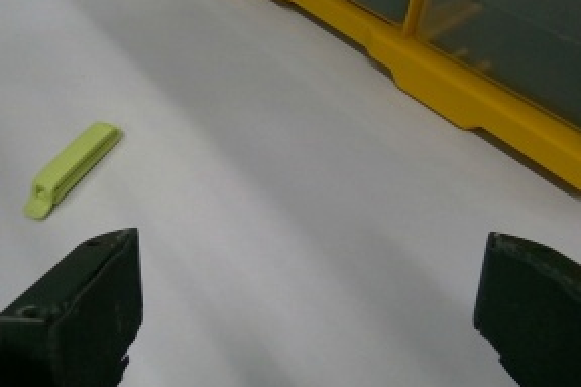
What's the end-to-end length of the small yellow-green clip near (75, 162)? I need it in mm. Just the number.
64
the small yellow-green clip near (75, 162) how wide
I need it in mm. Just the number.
16
